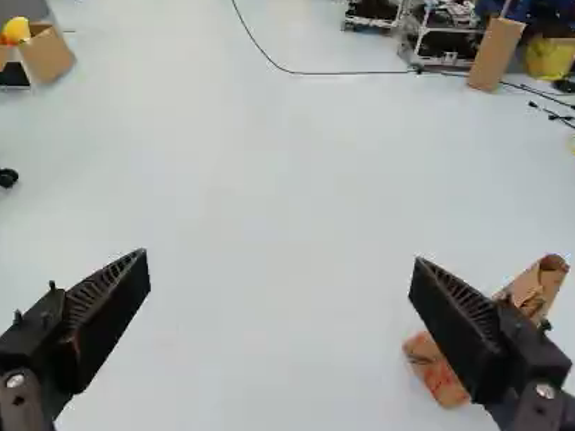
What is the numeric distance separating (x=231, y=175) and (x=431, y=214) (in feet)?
2.939

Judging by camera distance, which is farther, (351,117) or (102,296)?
(351,117)

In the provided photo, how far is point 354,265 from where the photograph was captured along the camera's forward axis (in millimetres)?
1242

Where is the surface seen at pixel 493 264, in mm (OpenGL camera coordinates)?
(755, -173, -1271)

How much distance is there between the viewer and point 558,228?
1.414m

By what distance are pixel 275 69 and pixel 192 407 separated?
2187mm

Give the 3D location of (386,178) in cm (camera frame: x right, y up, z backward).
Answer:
(46.8, 18.3, -160.1)

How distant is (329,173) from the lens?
1.603 meters

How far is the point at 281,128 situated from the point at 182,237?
2.904 ft

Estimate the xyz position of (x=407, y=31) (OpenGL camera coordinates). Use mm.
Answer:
(1024, 1573, -2765)

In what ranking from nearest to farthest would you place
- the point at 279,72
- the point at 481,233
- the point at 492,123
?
the point at 481,233 → the point at 492,123 → the point at 279,72

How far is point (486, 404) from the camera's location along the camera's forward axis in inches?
4.94

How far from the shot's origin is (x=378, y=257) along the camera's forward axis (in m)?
1.269

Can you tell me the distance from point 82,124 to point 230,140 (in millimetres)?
825

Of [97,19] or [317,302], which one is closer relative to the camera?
[317,302]

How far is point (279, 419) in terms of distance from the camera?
0.897 m

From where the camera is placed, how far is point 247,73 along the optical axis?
7.649ft

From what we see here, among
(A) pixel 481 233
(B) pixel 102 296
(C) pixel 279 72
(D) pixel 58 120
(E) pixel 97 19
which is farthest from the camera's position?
(E) pixel 97 19

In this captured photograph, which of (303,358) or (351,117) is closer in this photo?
(303,358)

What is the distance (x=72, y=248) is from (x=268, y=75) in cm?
171.5

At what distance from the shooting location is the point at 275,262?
1232 millimetres

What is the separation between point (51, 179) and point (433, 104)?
7.155ft

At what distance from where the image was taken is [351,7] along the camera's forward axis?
3.068 metres
